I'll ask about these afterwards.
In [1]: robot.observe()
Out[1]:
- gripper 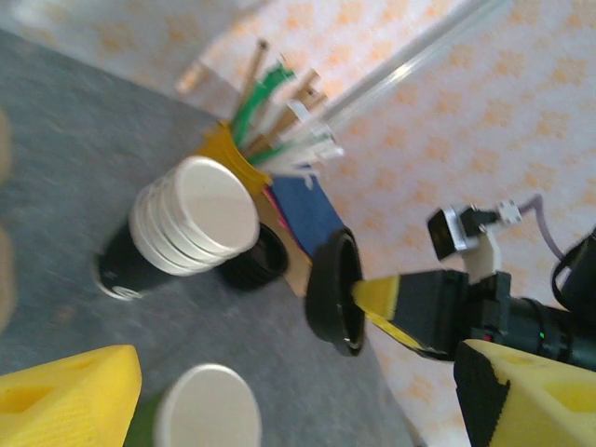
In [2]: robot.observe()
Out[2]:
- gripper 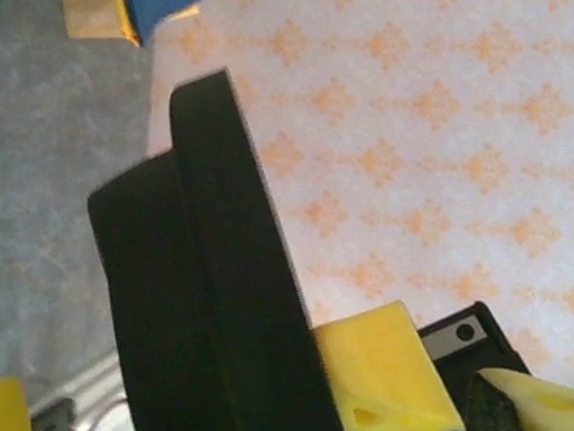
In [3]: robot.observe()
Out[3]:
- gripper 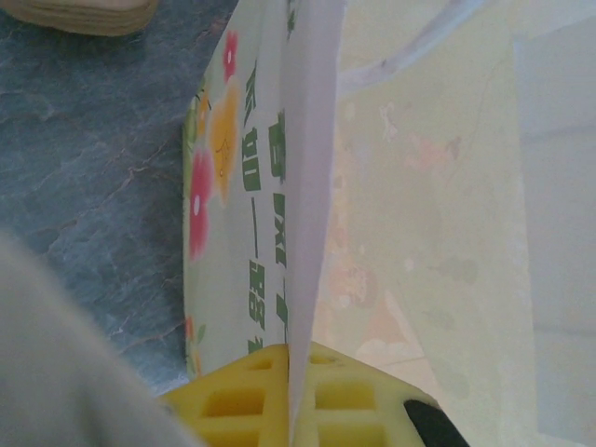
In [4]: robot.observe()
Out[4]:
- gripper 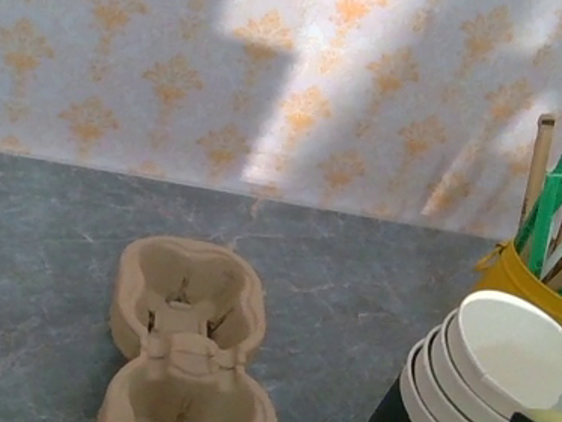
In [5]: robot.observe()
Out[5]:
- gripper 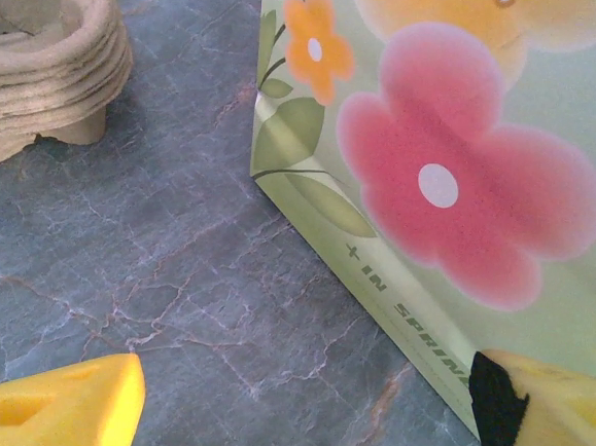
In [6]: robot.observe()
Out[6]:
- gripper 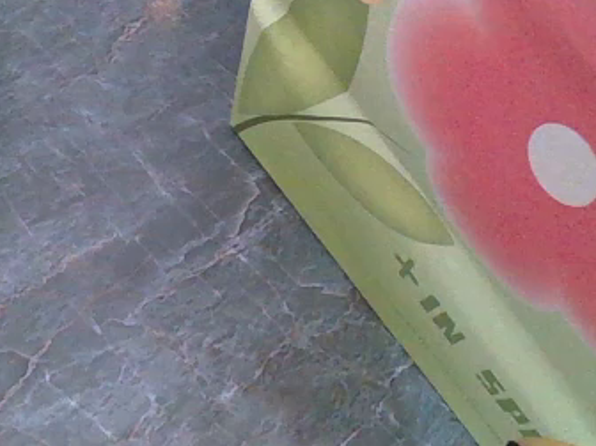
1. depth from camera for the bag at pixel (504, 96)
4.2 inches.
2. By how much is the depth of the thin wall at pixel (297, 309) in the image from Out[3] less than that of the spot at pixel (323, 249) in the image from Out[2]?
28.1 inches.
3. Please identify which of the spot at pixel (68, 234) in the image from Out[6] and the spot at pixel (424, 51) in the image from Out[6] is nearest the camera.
The spot at pixel (424, 51) in the image from Out[6].
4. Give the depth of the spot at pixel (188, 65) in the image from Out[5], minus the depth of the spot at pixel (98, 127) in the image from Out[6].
1.9 inches.
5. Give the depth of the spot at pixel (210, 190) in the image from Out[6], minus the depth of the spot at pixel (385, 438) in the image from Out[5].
1.3 inches.
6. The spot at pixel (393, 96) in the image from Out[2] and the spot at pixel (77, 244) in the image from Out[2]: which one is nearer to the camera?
The spot at pixel (77, 244) in the image from Out[2].
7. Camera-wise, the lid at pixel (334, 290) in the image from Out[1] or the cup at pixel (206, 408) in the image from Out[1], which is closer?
The lid.
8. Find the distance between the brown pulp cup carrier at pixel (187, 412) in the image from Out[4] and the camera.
14.6 inches.
